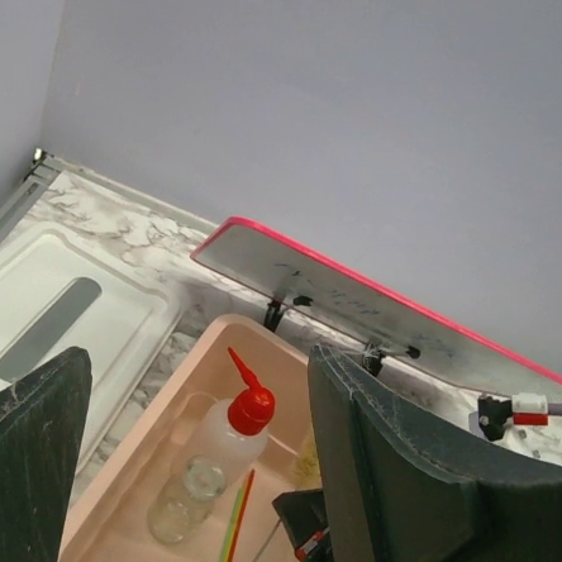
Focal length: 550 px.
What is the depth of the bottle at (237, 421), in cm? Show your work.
Actual size ~ 5.3 cm
Edge pixels: (211, 408), (268, 436)
Size in pixels = sqrt((268 - 211)**2 + (436 - 408)**2) = 64 px
Depth = focal length * actual size / size in pixels = 550 * 5.3 / 64 = 45.5 cm
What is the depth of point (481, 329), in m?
0.90
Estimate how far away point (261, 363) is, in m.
0.51
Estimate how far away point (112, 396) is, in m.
0.55
